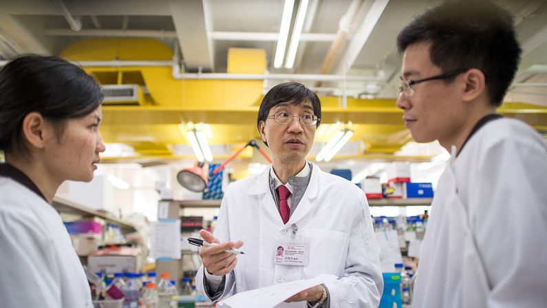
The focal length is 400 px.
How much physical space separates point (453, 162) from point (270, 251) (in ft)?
2.83

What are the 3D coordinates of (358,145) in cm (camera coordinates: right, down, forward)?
(156, -15, 735)

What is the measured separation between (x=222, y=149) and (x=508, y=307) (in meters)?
6.77

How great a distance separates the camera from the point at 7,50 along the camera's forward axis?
16.5 ft

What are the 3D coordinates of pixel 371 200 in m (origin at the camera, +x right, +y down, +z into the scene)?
(1.04, 0.49, 4.23)

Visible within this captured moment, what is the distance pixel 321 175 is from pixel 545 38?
14.9 ft

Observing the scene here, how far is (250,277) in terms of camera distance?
5.35ft

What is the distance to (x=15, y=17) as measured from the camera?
14.5 ft

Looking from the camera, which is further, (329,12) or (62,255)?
(329,12)

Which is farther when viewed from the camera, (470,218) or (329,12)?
(329,12)

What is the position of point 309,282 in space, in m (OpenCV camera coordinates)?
(0.12, 0.42, 1.31)

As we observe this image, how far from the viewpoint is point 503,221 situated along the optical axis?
0.79 metres

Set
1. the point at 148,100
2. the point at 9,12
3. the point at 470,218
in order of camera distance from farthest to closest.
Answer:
the point at 148,100, the point at 9,12, the point at 470,218

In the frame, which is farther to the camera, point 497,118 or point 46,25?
point 46,25

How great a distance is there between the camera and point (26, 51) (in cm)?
502

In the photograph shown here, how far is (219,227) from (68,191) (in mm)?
3931

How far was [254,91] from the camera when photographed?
5230 millimetres

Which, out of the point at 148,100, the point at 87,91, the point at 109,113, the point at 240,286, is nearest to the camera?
the point at 87,91

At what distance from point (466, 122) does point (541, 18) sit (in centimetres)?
475

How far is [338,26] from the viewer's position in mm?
5477

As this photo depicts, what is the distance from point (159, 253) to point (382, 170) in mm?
5722

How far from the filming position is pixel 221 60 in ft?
21.3

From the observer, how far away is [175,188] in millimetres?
11352
